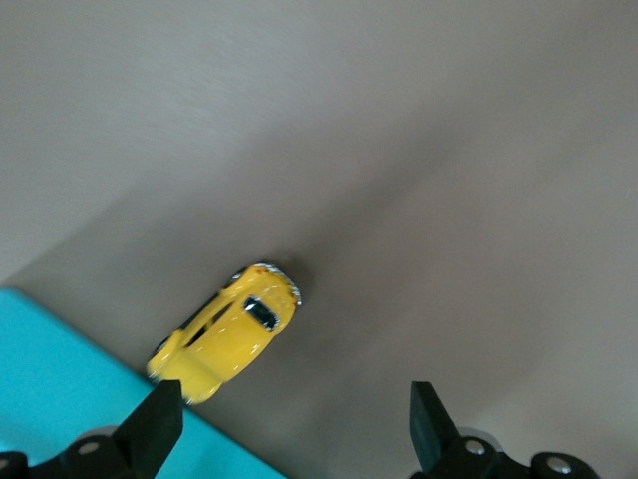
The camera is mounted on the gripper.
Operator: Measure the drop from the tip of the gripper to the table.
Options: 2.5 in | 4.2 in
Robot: 4.2 in
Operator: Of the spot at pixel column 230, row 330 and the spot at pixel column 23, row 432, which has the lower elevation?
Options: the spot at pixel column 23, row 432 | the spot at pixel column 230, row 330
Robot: the spot at pixel column 230, row 330
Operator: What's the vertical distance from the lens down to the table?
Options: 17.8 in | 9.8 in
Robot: 9.8 in
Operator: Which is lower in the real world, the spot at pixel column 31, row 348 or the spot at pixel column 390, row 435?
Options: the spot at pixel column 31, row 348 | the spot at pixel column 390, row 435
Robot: the spot at pixel column 390, row 435
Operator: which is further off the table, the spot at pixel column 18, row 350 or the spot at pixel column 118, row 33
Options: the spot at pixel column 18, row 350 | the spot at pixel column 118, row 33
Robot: the spot at pixel column 18, row 350
